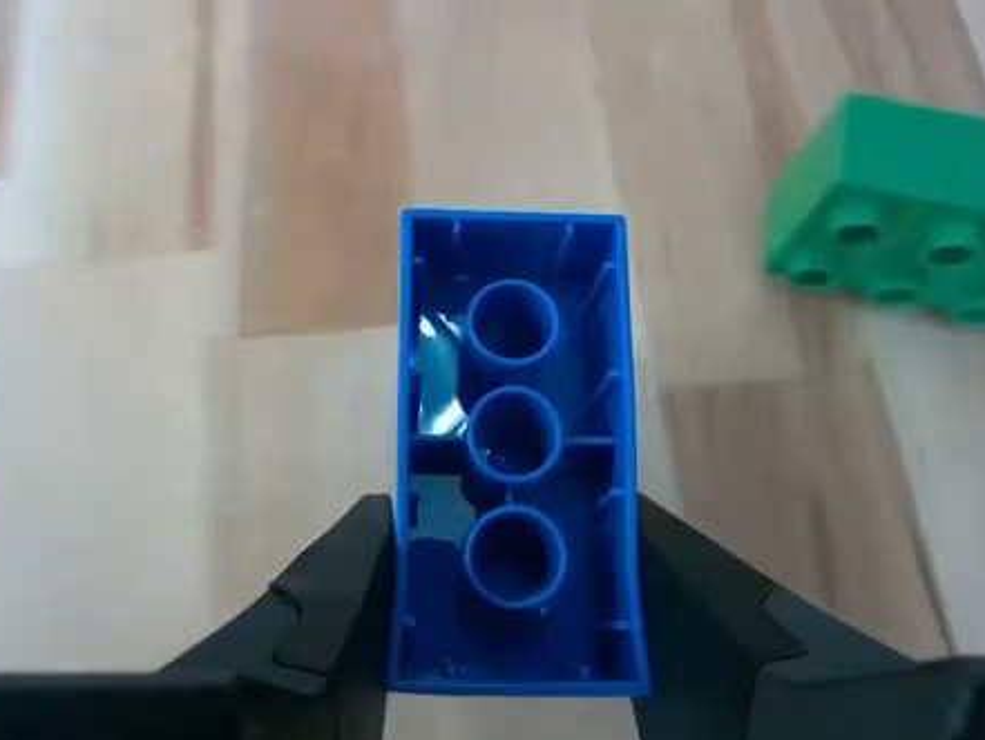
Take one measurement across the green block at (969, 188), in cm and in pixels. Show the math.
Actual span ≈ 3.6 cm
Opposite edges: (946, 317), (982, 119)
Span in pixels = √((982 - 946)² + (317 - 119)²) = 201 px
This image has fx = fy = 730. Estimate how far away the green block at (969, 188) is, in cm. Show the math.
Distance from the camera = focal length × actual span / span in pixels = 730 × 3.6 / 201 = 13.1 cm
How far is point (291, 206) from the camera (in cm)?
15.4
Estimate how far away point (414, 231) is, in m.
0.097
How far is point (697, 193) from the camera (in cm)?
15.3
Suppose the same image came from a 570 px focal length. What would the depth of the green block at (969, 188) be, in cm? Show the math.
Distance from the camera = focal length × actual span / span in pixels = 570 × 3.6 / 201 = 10.2 cm
